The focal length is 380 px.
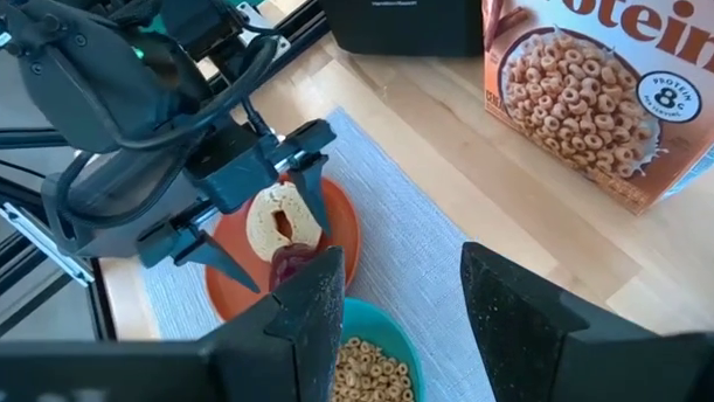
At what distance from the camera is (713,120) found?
23.7cm

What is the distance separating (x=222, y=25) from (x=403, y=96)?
27.7 cm

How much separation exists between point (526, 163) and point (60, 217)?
23.61 inches

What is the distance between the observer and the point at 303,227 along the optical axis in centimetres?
43.8

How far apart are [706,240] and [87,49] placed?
473mm

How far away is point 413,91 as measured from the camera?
1.658 feet

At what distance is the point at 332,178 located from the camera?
489 millimetres

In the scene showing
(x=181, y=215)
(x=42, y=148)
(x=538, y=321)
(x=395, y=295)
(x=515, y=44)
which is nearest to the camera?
(x=538, y=321)

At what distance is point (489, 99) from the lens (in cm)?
42.6

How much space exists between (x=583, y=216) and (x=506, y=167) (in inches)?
3.60

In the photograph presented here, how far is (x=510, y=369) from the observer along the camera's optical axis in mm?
77

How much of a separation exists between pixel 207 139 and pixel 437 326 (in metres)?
0.266

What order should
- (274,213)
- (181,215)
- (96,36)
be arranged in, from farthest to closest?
(274,213), (181,215), (96,36)

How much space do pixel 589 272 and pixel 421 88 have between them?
0.298m

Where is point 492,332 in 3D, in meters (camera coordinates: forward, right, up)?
(0.084, 0.030, -0.029)

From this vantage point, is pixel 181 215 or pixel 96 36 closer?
pixel 96 36

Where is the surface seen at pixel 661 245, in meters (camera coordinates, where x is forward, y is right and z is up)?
(0.331, 0.272, -0.040)

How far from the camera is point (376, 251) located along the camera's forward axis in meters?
0.423

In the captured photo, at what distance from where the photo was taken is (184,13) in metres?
0.511

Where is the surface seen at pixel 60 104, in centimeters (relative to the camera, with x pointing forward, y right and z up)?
(20.0, -15.5, 5.0)

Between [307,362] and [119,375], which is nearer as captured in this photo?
[119,375]

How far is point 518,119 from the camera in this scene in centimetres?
40.4
